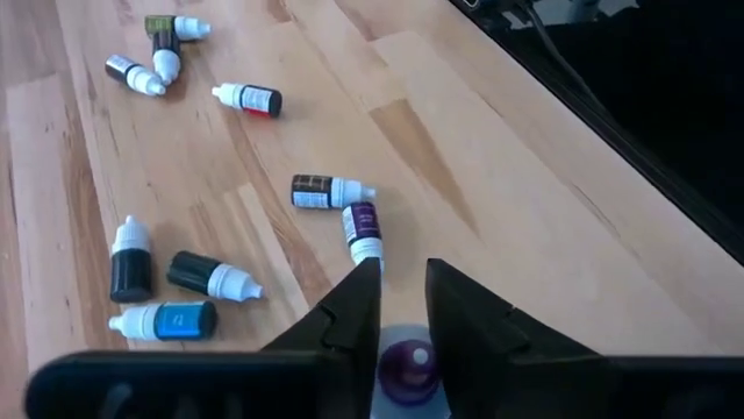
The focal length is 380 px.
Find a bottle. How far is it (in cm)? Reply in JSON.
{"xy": [128, 71], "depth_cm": 27.0}
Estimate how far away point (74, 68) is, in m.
0.296
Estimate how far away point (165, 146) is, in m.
0.256
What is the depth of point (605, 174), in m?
0.250
